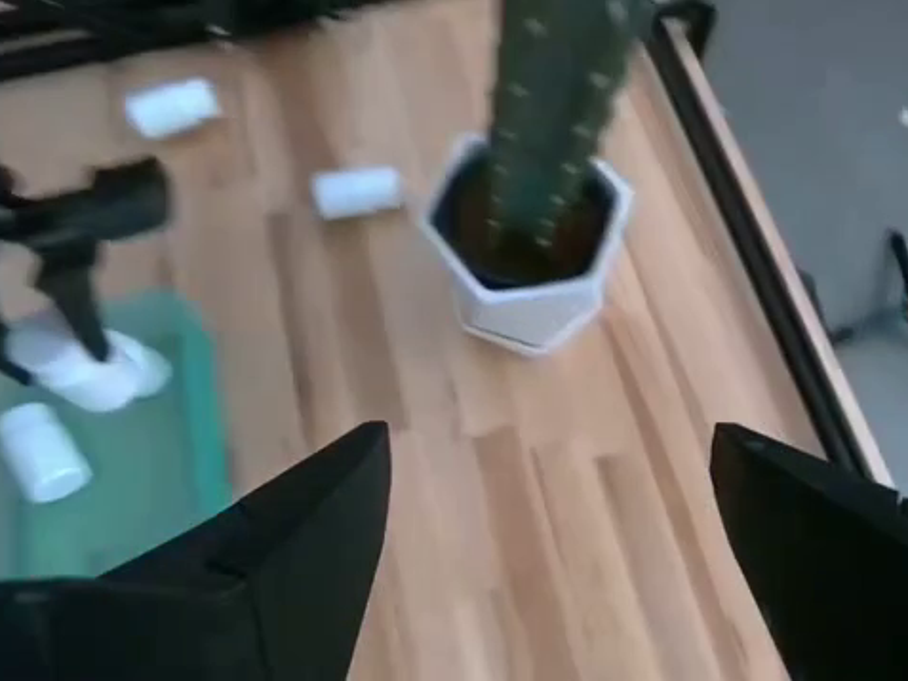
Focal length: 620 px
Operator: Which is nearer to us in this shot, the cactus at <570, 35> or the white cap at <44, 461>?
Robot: cactus
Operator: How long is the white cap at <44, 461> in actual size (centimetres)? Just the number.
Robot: 7.7
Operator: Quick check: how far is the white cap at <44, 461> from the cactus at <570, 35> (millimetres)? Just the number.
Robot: 476
